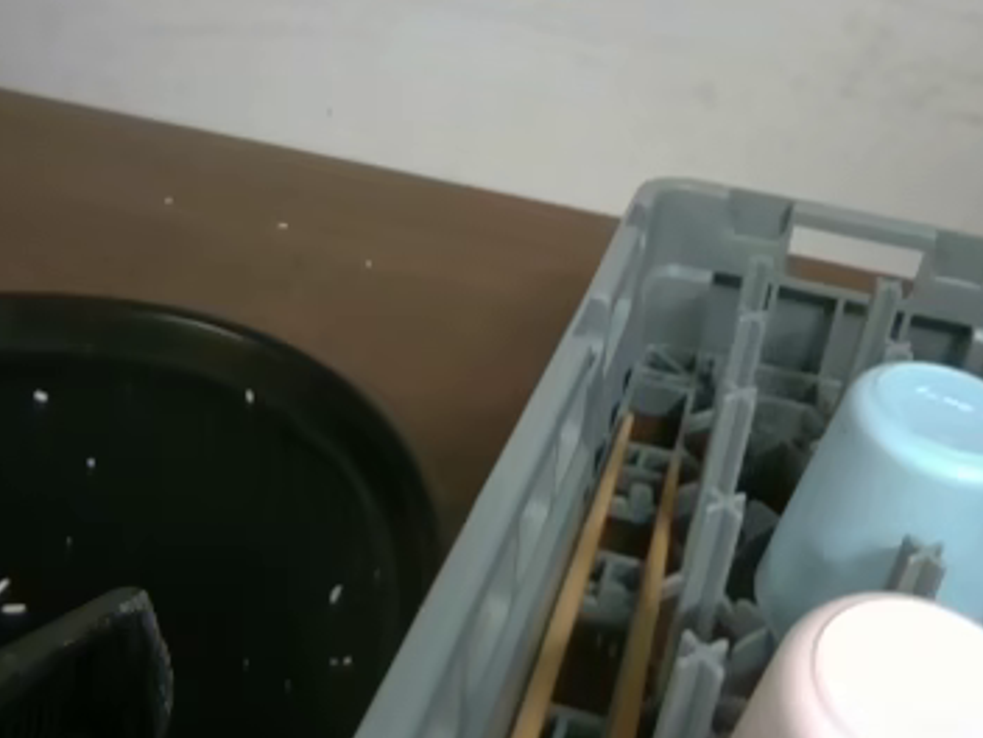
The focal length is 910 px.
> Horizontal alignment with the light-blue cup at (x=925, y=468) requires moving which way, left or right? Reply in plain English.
Relative to my fingers, the light-blue cup at (x=925, y=468) is on my right.
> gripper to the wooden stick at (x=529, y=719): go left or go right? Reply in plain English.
With the gripper as reference, the wooden stick at (x=529, y=719) sits to the left.
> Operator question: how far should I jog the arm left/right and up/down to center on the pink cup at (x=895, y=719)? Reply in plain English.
The alignment correction needed for the pink cup at (x=895, y=719) in the gripper frame is 5.6 centimeters right and 6.8 centimeters down.
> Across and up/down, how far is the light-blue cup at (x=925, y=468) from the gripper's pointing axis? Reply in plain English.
To center the light-blue cup at (x=925, y=468) on the tool axis, the gripper moves 8.8 centimeters right and 6.8 centimeters down.
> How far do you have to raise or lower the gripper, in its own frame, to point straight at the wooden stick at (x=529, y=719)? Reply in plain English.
According to the wrist camera, the wooden stick at (x=529, y=719) sits relative to the claw's center line at 14.3 centimeters down.
